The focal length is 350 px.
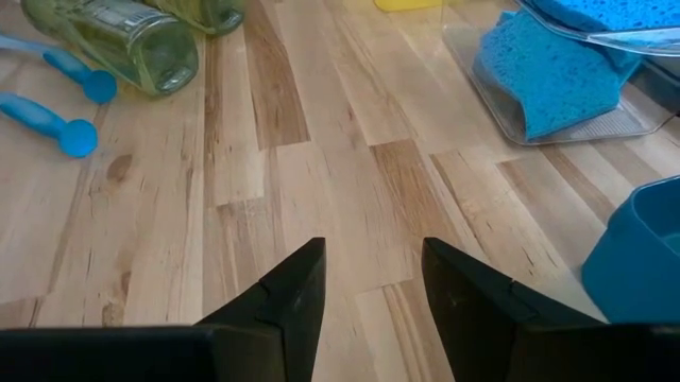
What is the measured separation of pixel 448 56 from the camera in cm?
37.0

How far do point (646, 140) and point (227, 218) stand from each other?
34.5 centimetres

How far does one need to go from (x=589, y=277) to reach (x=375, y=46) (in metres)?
0.30

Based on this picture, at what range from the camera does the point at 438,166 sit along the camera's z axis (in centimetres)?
27.0

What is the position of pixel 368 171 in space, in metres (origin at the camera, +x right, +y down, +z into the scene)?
(0.016, -0.015, 0.267)

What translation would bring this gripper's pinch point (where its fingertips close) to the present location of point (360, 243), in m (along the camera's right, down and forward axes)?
(-0.002, 0.017, 0.117)

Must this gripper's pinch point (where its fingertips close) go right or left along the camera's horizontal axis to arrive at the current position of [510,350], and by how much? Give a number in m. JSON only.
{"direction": "right", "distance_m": 0.018}

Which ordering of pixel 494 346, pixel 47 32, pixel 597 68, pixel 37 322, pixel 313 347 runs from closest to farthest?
pixel 494 346 < pixel 313 347 < pixel 37 322 < pixel 597 68 < pixel 47 32

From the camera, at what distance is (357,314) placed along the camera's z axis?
0.20 metres

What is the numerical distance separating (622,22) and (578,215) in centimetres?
14.1

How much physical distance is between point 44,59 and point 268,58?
24.4 centimetres

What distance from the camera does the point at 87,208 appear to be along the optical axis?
245mm

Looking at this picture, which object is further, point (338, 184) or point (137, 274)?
point (338, 184)

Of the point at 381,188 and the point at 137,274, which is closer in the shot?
the point at 137,274

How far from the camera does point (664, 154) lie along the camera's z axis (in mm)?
275

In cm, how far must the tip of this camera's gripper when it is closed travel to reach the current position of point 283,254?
12.6

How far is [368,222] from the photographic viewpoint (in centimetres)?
23.7

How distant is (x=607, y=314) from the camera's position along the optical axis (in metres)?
0.19

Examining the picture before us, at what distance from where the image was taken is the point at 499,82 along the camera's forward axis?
0.29 metres

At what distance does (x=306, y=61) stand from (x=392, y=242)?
235 mm

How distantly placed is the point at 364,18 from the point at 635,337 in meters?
0.46

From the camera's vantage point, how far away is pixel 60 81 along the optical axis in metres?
0.34

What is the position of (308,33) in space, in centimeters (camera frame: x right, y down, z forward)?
(-4.6, -18.7, 40.6)

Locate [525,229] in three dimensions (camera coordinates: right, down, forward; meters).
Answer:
(0.121, 0.027, 0.232)

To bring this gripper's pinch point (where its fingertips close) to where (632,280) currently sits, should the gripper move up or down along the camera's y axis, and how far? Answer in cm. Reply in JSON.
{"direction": "down", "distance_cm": 2.7}

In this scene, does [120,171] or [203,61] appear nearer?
[120,171]

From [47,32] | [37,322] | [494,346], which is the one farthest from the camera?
[47,32]
